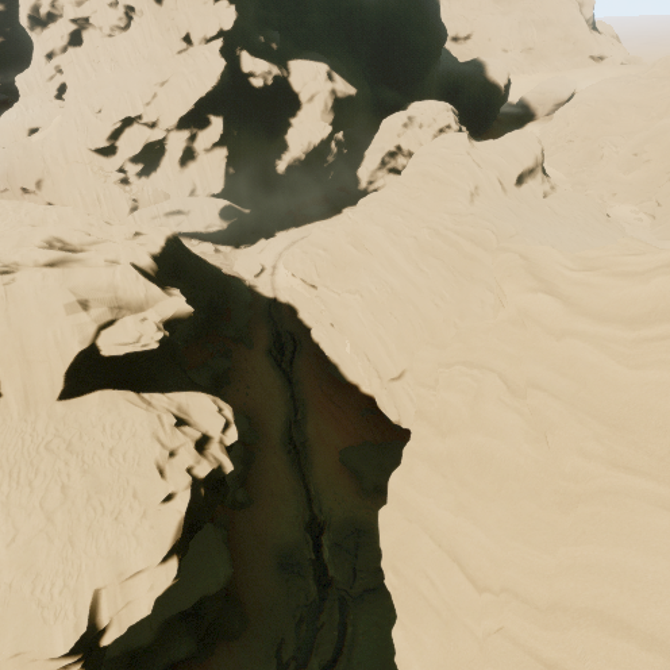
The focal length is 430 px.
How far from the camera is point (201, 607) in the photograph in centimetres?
2597

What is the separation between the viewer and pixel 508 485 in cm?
1107

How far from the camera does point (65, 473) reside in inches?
576

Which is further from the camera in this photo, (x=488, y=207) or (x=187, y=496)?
(x=488, y=207)

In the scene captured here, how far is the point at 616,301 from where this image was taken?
37.0ft

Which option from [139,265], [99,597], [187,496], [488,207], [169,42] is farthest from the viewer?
[169,42]

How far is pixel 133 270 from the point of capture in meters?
23.1

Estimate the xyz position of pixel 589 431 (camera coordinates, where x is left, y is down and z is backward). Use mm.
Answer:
(-5582, 2093, -9905)

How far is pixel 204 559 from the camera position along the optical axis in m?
24.4

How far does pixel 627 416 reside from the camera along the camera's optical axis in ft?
31.3

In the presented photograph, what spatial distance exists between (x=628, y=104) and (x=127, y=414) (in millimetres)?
73108

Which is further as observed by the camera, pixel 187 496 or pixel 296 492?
pixel 296 492

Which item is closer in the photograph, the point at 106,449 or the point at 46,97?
the point at 106,449

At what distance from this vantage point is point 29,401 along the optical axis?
16669mm

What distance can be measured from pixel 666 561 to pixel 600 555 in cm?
99

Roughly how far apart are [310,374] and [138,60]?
46.4 m

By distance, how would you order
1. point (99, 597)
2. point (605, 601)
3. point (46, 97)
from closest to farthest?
point (605, 601) → point (99, 597) → point (46, 97)

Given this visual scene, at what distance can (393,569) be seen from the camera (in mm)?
11640

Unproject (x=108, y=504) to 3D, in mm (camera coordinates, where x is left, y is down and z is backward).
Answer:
(7145, 5310, -13702)

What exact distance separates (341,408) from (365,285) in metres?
10.5

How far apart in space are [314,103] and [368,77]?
1606 centimetres

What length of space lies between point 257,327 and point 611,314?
34227 mm

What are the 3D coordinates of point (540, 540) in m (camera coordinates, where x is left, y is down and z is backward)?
(-4.37, 4.36, -9.70)
